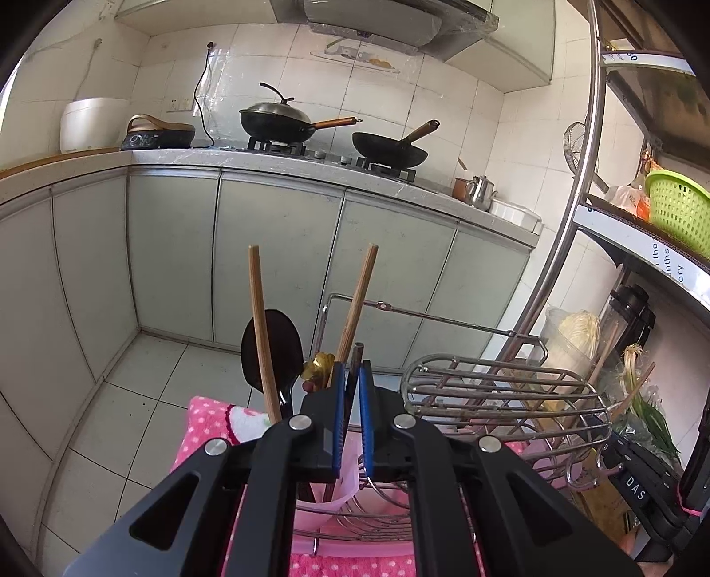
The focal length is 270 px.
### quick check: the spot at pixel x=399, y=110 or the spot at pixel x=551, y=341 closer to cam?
The spot at pixel x=551, y=341

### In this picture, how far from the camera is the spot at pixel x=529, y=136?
~92.9 centimeters

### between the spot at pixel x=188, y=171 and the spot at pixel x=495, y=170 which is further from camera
The spot at pixel x=495, y=170

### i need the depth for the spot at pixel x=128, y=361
~81.2 centimeters

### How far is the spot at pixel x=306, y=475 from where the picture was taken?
~6.5 centimeters

